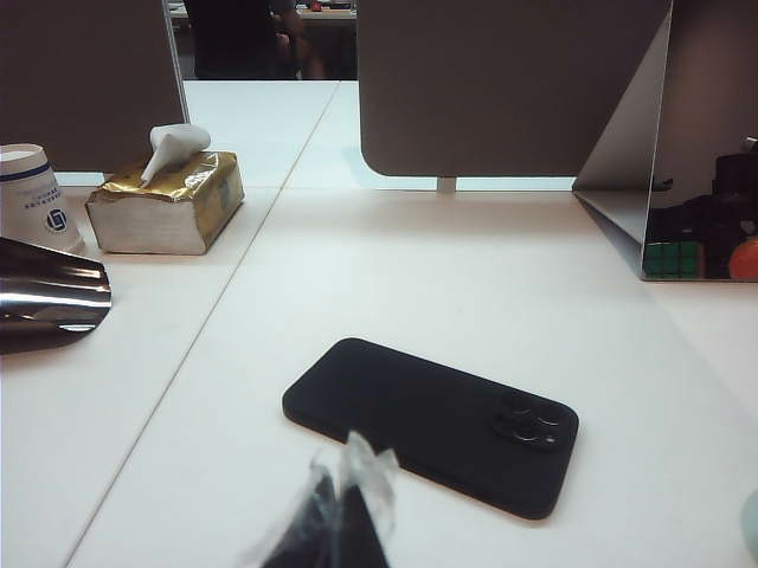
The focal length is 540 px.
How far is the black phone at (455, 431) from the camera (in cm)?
30.9
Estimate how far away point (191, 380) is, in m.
0.350
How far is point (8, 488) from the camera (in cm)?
27.7
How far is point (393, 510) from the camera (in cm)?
26.4
